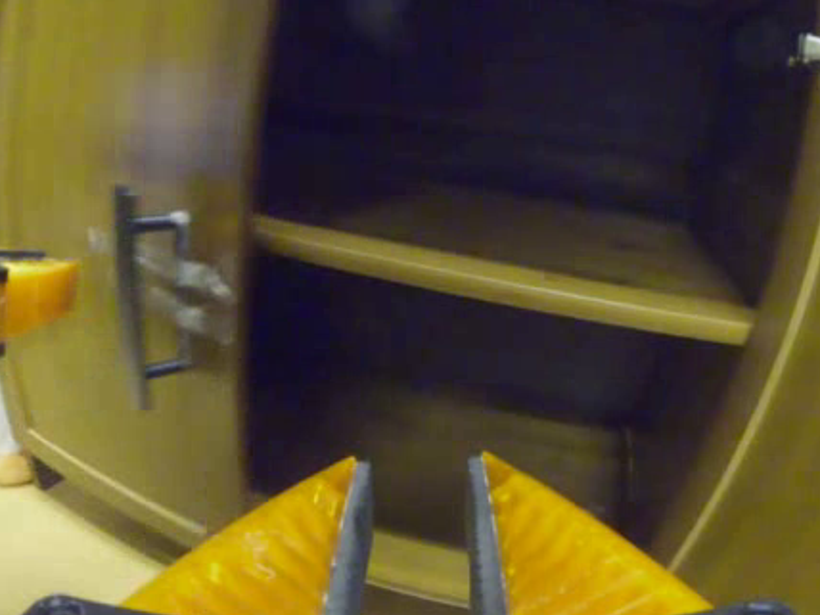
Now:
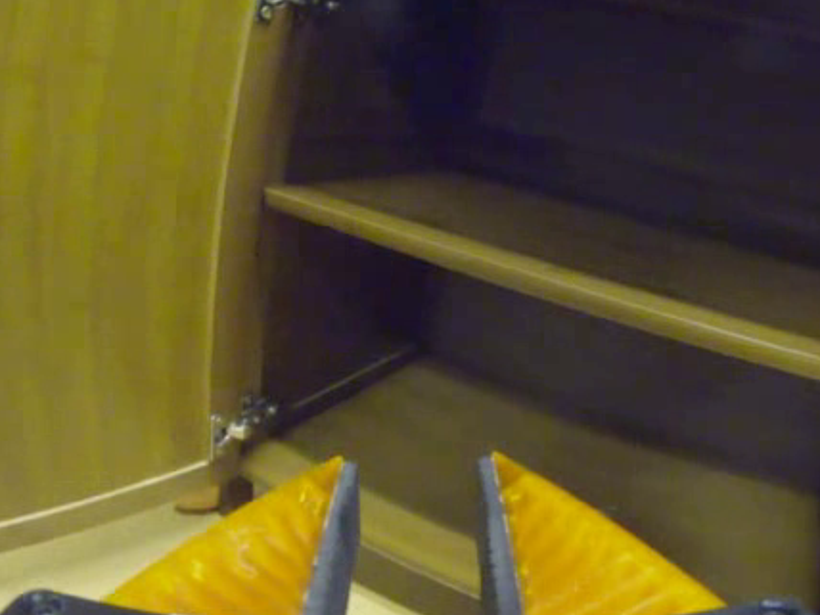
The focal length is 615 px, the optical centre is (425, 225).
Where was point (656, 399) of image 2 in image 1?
[428, 347]
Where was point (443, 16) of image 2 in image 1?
hidden
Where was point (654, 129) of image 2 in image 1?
[379, 87]
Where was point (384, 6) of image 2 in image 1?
hidden
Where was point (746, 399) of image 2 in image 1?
[516, 340]
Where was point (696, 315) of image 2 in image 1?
[336, 242]
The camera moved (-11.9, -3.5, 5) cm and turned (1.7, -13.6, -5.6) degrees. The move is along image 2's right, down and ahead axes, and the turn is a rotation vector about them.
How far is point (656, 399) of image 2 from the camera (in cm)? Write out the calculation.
Same point in image 1: (428, 347)
Lens distortion: too large to triangulate
Estimated depth: about 70.1 cm
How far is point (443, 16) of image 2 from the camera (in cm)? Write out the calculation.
Same point in image 1: hidden, so can't triangulate
Estimated depth: about 61.3 cm
